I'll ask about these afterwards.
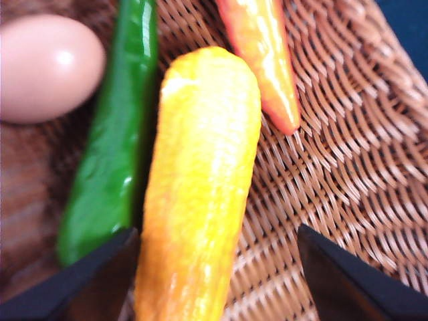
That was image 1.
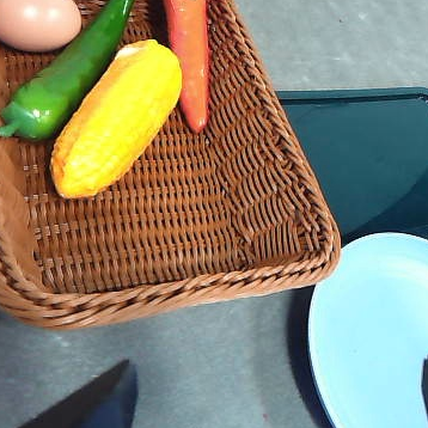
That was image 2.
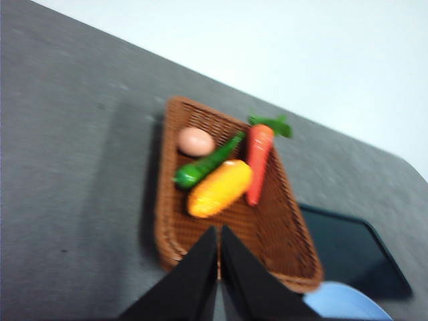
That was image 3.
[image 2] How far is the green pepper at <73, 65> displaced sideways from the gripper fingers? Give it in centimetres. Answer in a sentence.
With respect to the gripper tips, the lateral displacement of the green pepper at <73, 65> is 13.4 cm to the left.
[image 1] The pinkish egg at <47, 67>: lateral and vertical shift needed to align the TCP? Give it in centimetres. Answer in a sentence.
You point straight at the pinkish egg at <47, 67> after moving 7.7 cm to the left and 6.2 cm up.
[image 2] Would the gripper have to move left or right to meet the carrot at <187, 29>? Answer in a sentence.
Compared with the jaws, the carrot at <187, 29> is off to the left.
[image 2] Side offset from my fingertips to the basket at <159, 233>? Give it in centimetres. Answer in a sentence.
Seen from the wrist camera, the basket at <159, 233> is offset from the fingertips by 8.0 cm to the left.
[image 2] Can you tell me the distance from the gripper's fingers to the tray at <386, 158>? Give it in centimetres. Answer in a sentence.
The distance separating the tray at <386, 158> from the fingertips is 40.6 cm.
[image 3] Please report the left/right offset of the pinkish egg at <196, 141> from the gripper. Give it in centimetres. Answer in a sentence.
The side-to-side move that centers the gripper on the pinkish egg at <196, 141> is 3.4 cm to the left.
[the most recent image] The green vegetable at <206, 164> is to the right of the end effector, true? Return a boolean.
false
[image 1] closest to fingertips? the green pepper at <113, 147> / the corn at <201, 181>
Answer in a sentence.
Between the green pepper at <113, 147> and the corn at <201, 181>, the end effector is closest to the corn.
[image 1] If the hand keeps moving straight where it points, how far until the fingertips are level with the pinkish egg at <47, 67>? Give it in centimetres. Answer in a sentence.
The along-axis distance from the fingertips to the pinkish egg at <47, 67> works out to 3.7 cm.
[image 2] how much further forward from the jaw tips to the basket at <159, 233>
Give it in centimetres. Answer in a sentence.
Measured along the approach axis, the fingertips are short of the basket at <159, 233> by 22.4 cm.
